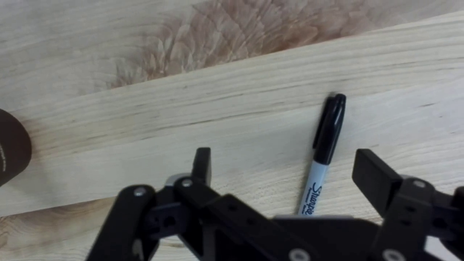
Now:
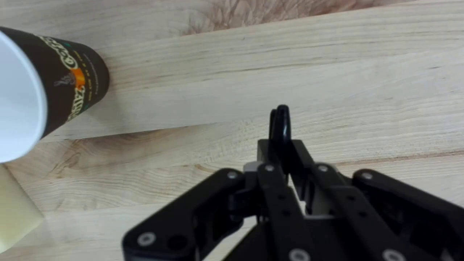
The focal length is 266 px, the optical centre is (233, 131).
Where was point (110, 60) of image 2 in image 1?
[29, 123]
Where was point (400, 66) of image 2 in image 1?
[384, 106]
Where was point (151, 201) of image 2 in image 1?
out of view
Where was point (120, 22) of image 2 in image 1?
[35, 78]
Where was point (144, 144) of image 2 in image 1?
[81, 217]
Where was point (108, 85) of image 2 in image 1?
[30, 152]
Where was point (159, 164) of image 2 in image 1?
hidden
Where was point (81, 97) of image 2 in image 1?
out of view
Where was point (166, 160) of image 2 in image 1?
hidden
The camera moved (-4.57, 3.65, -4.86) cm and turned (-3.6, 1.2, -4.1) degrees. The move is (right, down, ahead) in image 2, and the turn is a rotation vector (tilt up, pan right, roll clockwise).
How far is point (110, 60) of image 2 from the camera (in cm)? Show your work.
Same point in image 1: (29, 123)
Lens distortion: small
Corrected for the turn = (29, 123) rotated by (3.6, -1.2, 4.1) degrees = (21, 91)
Disparity in x = 21 − 110 = -89 px
Pixels from centre = 21 − 233 = -212 px
Depth = (focal length × move right − pixels from centre × move ahead) ÷ disparity = (266 × (-4.57) − (-212) × (-4.86)) ÷ (-89) = (-1215.62 − 1030.32) ÷ (-89) = -2245.94 ÷ (-89) = 25.2 cm
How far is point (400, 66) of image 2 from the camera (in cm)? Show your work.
Same point in image 1: (384, 106)
Lens distortion: small
Corrected for the turn = (384, 106) rotated by (3.6, -1.2, 4.1) degrees = (380, 100)
Disparity in y = 100 − 66 = 34 px
Pixels from centre = 100 − 131 = -31 px
Depth = (focal length × move down − pixels from centre × move ahead) ÷ disparity = (266 × 3.65 − (-31) × (-4.86)) ÷ 34 = (970.9 − 150.66) ÷ 34 = 820.24 ÷ 34 = 24.1 cm
